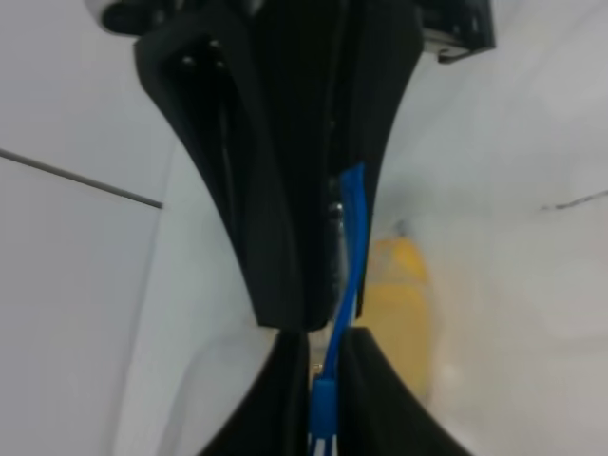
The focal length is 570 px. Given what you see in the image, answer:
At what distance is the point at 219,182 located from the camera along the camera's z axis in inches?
5.76

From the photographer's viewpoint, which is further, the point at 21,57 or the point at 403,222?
the point at 21,57

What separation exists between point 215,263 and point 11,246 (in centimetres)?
20.8

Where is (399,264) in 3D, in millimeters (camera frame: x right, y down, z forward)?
(61, 22, 392)

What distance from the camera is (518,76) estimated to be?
0.39 meters

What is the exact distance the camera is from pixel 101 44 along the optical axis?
0.68 m

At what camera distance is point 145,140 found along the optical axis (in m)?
0.69

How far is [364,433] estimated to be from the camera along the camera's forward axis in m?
0.09

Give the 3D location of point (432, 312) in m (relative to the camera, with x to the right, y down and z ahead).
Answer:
(0.078, 0.051, 0.364)

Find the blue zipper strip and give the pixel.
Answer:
(358, 241)

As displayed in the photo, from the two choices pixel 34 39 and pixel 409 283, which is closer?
pixel 409 283

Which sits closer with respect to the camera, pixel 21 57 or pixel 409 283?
pixel 409 283

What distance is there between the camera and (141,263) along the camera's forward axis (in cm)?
65.3

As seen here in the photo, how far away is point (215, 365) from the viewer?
47.3cm

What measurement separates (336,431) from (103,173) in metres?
0.59

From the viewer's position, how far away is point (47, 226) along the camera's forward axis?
1.948 ft

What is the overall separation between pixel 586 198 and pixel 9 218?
0.51 metres

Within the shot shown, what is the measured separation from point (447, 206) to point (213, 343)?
228 millimetres
